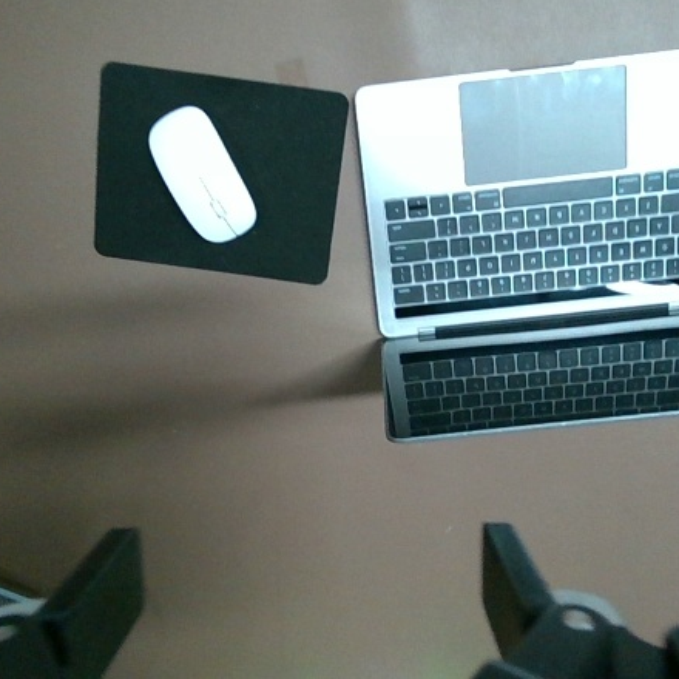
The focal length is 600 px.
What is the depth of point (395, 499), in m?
0.571
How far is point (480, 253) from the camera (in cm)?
51.1
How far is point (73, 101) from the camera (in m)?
0.494
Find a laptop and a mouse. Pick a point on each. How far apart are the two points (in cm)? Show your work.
Laptop: at (551, 196), depth ~ 49.9 cm
Mouse: at (201, 176), depth ~ 48.5 cm
Offset in the image plane ~ 29.0 cm
Depth offset = 49.9 - 48.5 = 1.4 cm
Straight-line distance = sqrt(offset in the image plane**2 + depth offset**2) = sqrt(29.0**2 + 1.4**2) = 29.0 cm
